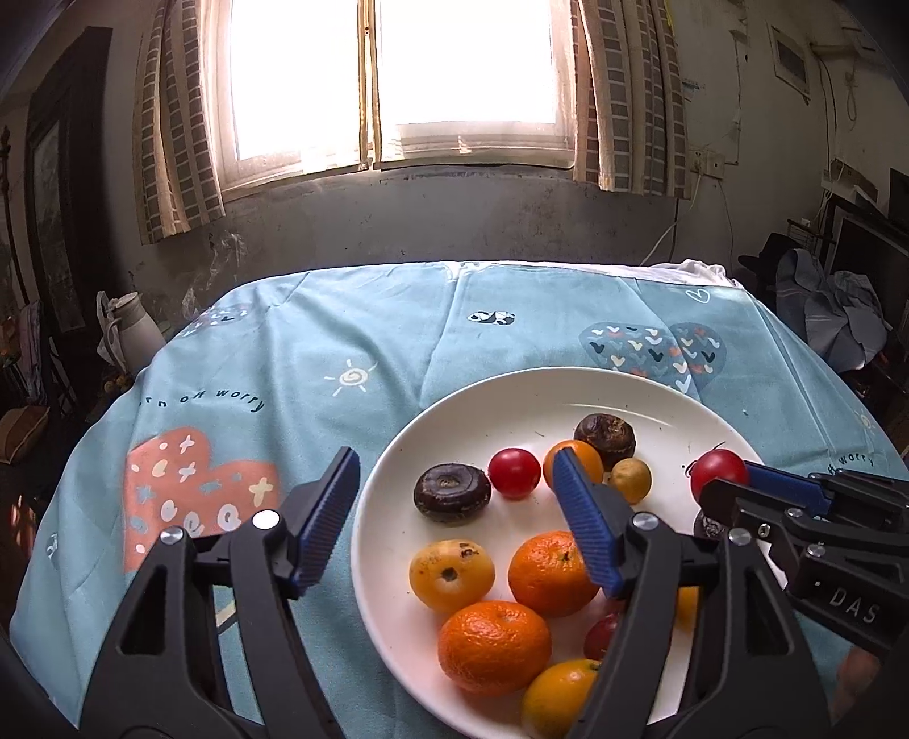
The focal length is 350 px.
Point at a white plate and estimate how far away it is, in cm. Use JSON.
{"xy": [532, 409], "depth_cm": 24.9}
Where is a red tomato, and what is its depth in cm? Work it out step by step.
Location: (512, 468)
Opposite edges: (496, 489), (533, 454)
Size in the image = sqrt((533 - 496)^2 + (489 - 454)^2) = 51 px
Real size: about 2.9 cm
Distance = focal length * real size / size in the image = 350 * 2.9 / 51 = 19.9 cm
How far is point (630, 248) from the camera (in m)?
0.95
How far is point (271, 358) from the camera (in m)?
0.30
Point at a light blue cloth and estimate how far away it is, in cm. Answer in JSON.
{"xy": [342, 355], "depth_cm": 31.9}
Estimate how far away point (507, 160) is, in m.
0.81
